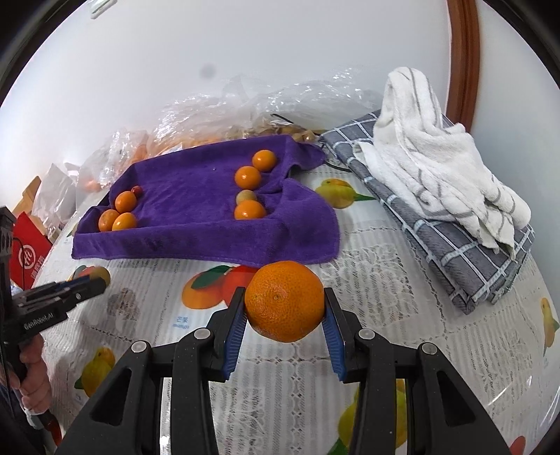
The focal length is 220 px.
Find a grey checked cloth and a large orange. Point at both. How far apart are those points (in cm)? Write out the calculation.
Grey checked cloth: pixel (454, 261), depth: about 14.1 cm
Large orange: pixel (284, 294), depth: about 9.7 cm
Gap in the image plane: about 14.3 cm
Depth gap = 14.1 - 9.7 = 4.4 cm
Total distance = sqrt(gap in the image plane^2 + depth gap^2) = sqrt(14.3^2 + 4.4^2) = 15.0 cm
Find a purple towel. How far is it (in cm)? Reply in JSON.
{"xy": [183, 212], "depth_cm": 26.1}
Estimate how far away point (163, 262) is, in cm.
21.1
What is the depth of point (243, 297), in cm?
10.8
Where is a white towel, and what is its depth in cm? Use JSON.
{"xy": [432, 166], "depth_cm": 17.4}
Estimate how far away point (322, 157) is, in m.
0.313
